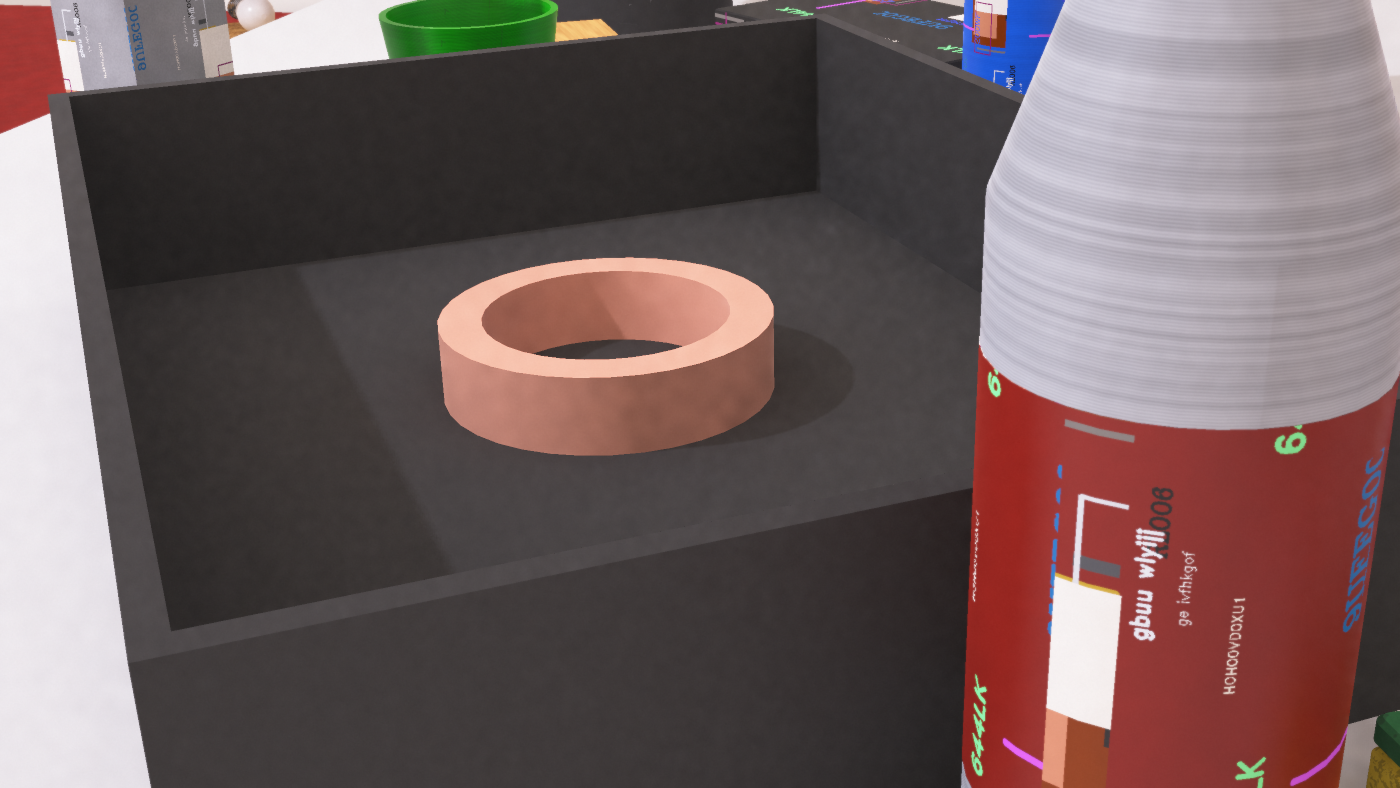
What depth would a depth sensor at the camera report for the spot at column 955, row 646? [cm] Use a full sentence.
Answer:
The spot at column 955, row 646 sits 31.3 cm from the camera.
Need depth of the spot at column 681, row 115 from the camera. [cm] Use a full sentence.
Answer:
In camera coordinates, the spot at column 681, row 115 has a depth of 68.1 cm.
Depth of the spot at column 320, row 213 from the viewer? [cm] Use a full sentence.
Answer:
The spot at column 320, row 213 lies at roughly 64.3 cm from the camera.
I need to know which is nearer the camera, the spot at column 342, row 138 or the spot at column 1141, row 606. Use a full sentence.
Answer:
Weighing the spot at column 342, row 138 against the spot at column 1141, row 606 for camera distance, the nearer is the spot at column 1141, row 606.
